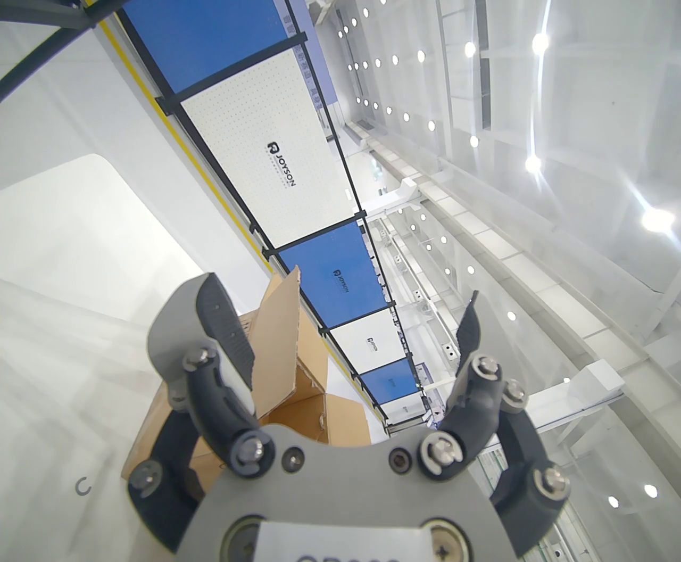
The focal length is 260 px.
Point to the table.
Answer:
(64, 329)

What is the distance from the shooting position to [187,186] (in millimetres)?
1871

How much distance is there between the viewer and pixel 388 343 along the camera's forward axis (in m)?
4.312

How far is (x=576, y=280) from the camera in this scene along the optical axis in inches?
177.58

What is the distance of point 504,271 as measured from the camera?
232.21 inches

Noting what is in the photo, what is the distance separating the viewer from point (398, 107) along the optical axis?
650.4cm

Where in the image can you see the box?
[298, 372]

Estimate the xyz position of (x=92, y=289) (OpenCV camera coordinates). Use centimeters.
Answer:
(-36.0, 1.2, 34.1)

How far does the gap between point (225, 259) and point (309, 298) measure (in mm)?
1622

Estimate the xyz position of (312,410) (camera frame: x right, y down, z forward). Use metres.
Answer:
(-0.081, 0.306, 0.597)

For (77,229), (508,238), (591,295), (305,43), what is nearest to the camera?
(77,229)

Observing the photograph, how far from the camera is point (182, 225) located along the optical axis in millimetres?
1678

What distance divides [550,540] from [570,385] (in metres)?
3.354

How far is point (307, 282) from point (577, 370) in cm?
545.9

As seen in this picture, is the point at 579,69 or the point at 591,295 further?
the point at 591,295

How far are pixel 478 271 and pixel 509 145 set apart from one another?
2998 millimetres

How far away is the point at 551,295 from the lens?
488.4 cm

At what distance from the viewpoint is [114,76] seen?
4.708ft

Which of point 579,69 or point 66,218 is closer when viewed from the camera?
point 66,218
